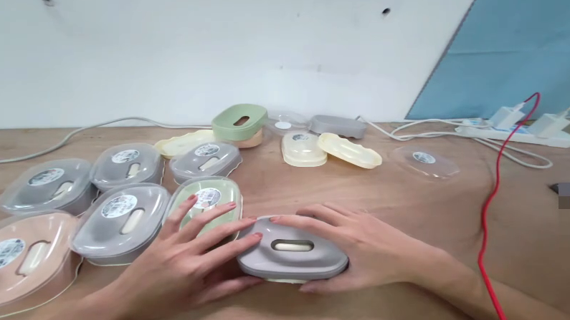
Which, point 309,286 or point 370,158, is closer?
point 309,286

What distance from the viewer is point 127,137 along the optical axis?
527mm

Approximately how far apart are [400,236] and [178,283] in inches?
9.10

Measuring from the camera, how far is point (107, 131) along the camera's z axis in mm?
553

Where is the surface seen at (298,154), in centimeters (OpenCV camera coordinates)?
(2.9, -1.4, 46.4)

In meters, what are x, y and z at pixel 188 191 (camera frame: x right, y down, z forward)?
(-0.139, 0.060, 0.327)

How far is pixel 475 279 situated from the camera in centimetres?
21.6

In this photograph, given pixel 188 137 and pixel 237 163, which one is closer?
pixel 237 163

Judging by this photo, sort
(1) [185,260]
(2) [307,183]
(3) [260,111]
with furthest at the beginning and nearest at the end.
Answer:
(3) [260,111] > (2) [307,183] > (1) [185,260]

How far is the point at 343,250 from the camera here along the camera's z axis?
0.784 ft

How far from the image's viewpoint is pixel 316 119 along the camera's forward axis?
0.53 metres

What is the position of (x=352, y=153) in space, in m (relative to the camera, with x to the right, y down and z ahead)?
(0.132, -0.017, 0.444)

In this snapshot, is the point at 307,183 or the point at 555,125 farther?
the point at 555,125

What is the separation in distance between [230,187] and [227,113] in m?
0.24

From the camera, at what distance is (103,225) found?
29.7 cm

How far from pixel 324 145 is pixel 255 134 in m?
0.14

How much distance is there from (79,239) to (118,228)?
1.55 inches

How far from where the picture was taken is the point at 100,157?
392 millimetres

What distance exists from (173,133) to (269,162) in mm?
258

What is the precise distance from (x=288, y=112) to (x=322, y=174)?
0.24 meters

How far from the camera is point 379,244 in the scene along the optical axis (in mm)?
231

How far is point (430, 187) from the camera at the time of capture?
0.40 metres

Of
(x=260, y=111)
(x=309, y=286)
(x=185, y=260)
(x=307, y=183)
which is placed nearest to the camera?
(x=185, y=260)
